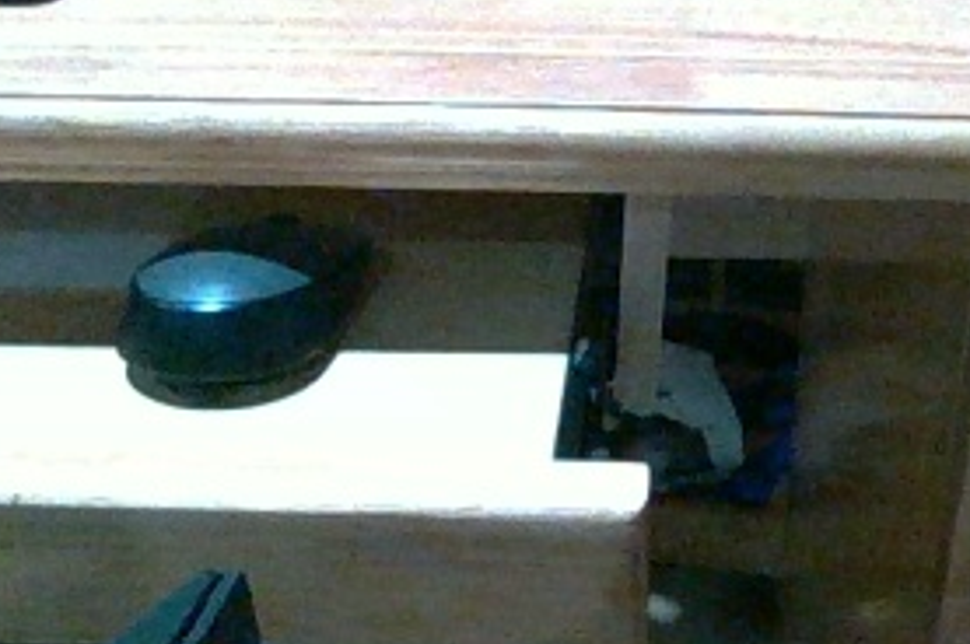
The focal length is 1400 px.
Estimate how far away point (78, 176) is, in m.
0.367
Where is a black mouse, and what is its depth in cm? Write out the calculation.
Location: (239, 309)
Edges: (124, 311), (351, 311)
Size in the image = 351 - 124 = 227 px
Actual size ≈ 5.3 cm
Distance from the camera = focal length × actual size / size in the image = 1400 × 5.3 / 227 = 32.7 cm
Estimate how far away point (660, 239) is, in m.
0.372
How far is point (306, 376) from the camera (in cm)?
34.0
